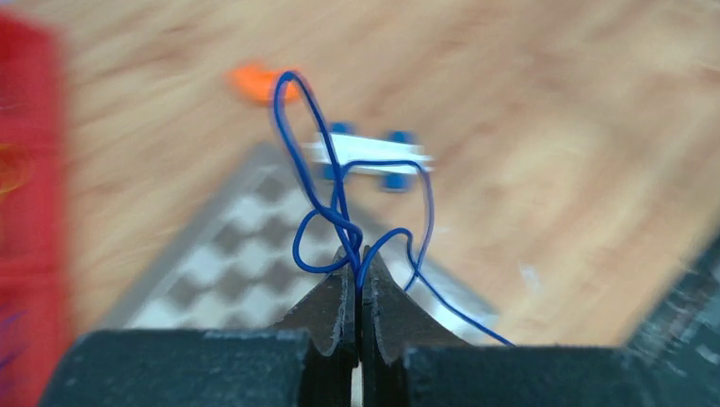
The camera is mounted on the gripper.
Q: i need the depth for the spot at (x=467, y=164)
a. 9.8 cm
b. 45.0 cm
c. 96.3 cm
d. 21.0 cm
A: b
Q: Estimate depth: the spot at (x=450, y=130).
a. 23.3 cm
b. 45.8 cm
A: b
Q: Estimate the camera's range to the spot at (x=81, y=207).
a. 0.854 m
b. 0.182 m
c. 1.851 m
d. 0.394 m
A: d
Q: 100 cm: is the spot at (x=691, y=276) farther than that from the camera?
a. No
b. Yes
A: a
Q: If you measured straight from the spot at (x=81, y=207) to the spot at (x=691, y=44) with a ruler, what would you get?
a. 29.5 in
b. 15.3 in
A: a
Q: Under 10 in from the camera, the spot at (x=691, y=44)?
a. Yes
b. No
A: b
